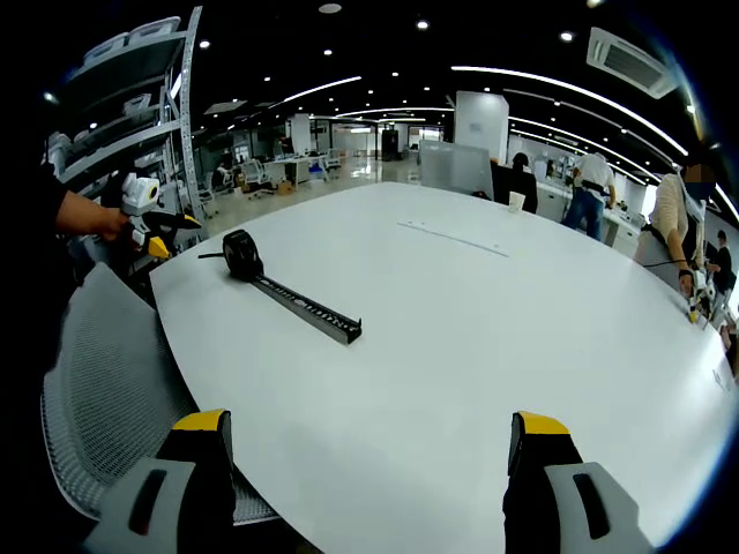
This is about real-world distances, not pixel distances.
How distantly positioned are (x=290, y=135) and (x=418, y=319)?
20.400 ft

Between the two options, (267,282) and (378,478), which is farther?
(267,282)

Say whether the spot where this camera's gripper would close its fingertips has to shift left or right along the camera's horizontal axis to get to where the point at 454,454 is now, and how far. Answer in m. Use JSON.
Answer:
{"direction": "right", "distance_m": 0.065}

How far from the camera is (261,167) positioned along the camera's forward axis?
398.3 cm

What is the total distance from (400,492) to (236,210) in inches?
156.28

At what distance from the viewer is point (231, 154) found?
445.7 centimetres

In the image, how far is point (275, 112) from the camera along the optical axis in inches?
176.58

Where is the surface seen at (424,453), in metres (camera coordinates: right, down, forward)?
(0.043, 0.133, 0.170)

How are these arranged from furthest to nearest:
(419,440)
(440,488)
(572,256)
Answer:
(572,256) → (419,440) → (440,488)

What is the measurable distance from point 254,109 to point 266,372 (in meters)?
6.499

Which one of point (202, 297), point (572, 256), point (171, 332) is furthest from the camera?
point (572, 256)

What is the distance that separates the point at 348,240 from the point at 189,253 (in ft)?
1.510

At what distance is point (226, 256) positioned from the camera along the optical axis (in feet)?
1.340

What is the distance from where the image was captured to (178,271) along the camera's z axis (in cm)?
44.6

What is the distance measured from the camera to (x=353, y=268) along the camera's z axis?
41.1cm

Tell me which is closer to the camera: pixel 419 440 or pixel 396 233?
pixel 419 440

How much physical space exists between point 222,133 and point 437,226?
6.457 metres

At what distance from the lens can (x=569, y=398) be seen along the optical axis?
0.186 metres

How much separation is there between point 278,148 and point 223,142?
1.469 m

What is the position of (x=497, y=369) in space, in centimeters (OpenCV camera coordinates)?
(13.5, 8.3, 23.4)

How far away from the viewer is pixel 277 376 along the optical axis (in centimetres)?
23.6

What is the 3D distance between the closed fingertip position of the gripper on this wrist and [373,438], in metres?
0.086

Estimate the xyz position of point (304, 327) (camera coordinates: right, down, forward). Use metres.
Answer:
(-0.087, 0.042, 0.298)

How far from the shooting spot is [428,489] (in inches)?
5.62

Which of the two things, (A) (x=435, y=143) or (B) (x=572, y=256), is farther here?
(A) (x=435, y=143)

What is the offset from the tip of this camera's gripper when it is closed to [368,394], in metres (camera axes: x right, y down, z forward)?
(-0.008, 0.035, 0.096)

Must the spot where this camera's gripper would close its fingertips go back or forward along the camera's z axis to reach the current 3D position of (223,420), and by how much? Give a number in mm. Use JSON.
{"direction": "back", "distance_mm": 39}
